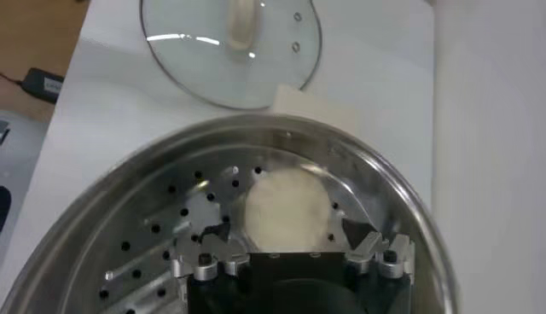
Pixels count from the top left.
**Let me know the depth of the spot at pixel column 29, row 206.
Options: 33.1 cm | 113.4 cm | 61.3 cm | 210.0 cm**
33.1 cm

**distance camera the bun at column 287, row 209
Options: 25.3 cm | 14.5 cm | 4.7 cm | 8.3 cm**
25.3 cm

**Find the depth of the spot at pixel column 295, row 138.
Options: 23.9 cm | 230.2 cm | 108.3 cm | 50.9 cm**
23.9 cm

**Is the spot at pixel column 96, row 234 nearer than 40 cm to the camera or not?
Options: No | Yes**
Yes

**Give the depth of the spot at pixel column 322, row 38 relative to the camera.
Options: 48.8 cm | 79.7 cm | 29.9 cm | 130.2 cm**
48.8 cm

